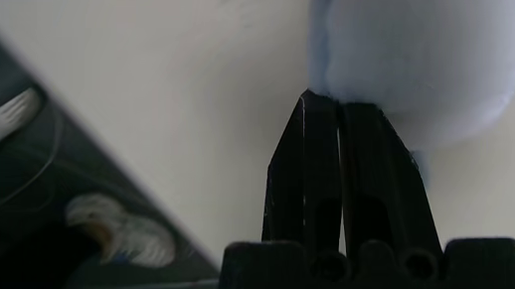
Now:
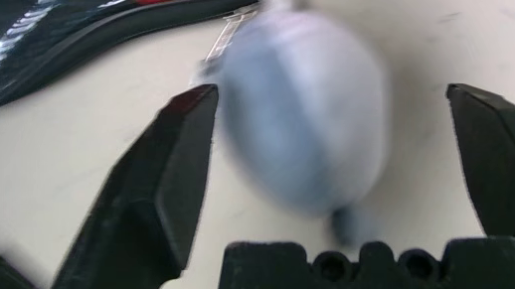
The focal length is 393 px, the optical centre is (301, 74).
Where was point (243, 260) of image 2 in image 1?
on the gripper
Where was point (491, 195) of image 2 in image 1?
on the gripper
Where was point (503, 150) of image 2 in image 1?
on the gripper
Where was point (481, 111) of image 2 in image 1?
on the gripper
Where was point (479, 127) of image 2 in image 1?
on the gripper
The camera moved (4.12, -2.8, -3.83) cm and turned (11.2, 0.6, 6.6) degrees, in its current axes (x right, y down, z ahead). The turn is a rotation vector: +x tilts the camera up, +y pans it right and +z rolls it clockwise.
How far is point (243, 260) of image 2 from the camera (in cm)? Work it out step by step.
Match in image 1: it moves with the camera, so can't triangulate
Depth ~ 6.1 cm
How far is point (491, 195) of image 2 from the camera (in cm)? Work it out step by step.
Match in image 1: it moves with the camera, so can't triangulate
Depth ~ 9.5 cm
